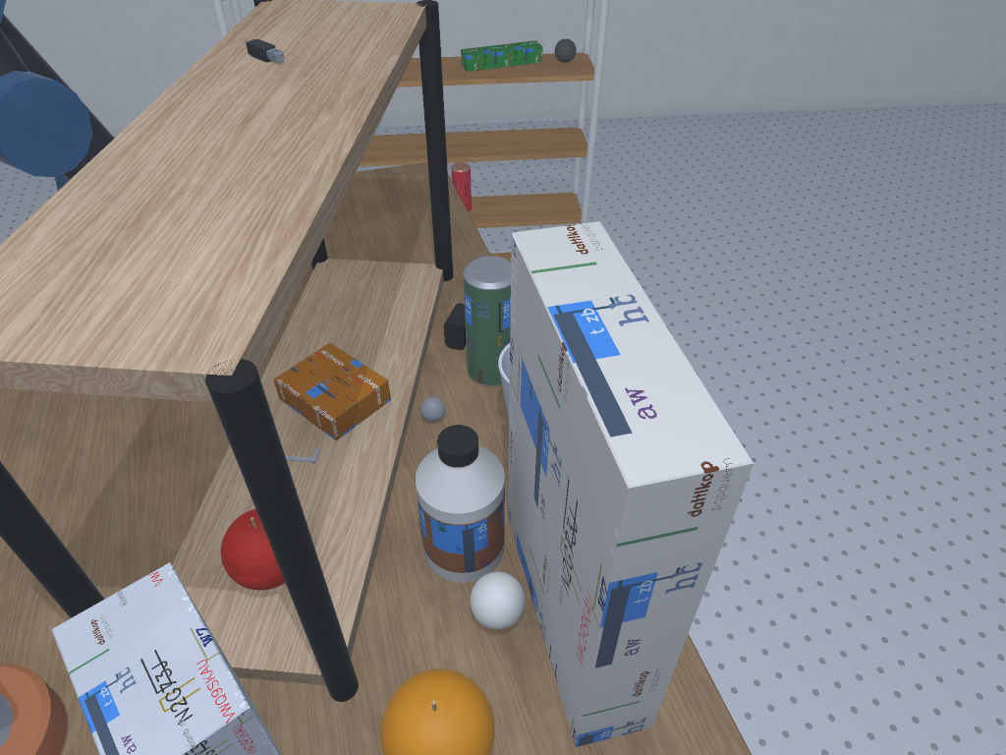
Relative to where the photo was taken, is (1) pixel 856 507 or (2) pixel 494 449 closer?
(2) pixel 494 449

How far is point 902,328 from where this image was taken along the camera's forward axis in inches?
78.37

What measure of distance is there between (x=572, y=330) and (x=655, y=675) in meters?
0.229

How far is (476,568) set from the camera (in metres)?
0.576

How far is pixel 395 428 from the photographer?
27.05 inches

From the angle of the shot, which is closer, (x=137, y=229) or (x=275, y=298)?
(x=275, y=298)

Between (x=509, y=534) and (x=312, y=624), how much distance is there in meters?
0.222

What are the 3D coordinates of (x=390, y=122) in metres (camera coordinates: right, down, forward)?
(-0.460, -1.043, 2.905)

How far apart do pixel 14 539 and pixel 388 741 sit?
249 mm

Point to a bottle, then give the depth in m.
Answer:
[462,506], 0.520 m

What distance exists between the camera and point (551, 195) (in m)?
2.100

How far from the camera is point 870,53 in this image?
9.513 ft

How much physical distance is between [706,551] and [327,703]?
32.2 cm

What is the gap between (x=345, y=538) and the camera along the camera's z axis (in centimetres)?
59.7

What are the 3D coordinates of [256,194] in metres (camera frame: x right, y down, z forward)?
(-0.145, -0.108, 0.417)

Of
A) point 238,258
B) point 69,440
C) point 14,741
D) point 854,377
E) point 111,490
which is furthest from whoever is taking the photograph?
point 854,377

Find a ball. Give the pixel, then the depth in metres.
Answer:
(497,600), 0.532 metres

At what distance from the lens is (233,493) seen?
2.068 feet

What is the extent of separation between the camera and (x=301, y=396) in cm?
67.7
